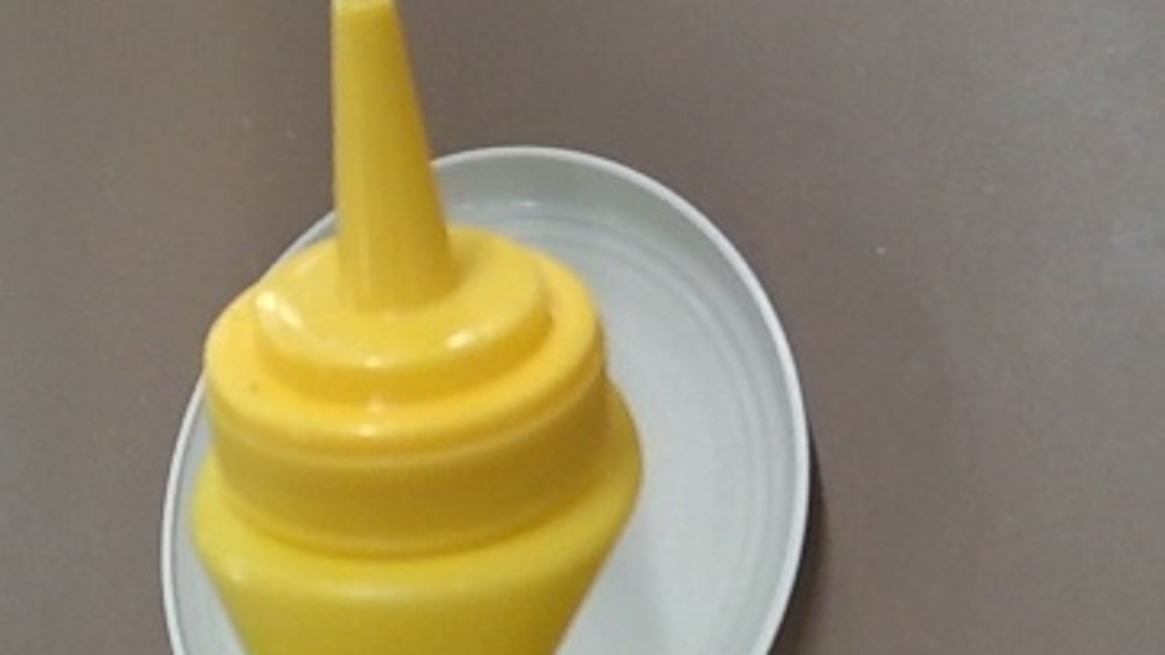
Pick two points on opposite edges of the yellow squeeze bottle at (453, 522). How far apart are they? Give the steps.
Real size ≈ 3.7 cm
Edges: (214, 443), (595, 570)
Size in the image = √((595 − 214)² + (570 − 443)²) = 402 px
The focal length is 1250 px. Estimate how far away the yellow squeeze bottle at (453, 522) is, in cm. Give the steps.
Distance = focal length × real size ÷ size in the image = 1250 × 3.7 ÷ 402 = 11.5 cm
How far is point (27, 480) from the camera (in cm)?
44.3
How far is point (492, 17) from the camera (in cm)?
42.9
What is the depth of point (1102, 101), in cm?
32.7
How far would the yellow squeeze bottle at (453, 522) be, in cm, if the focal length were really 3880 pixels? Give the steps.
Distance = focal length × real size ÷ size in the image = 3880 × 3.7 ÷ 402 = 35.7 cm
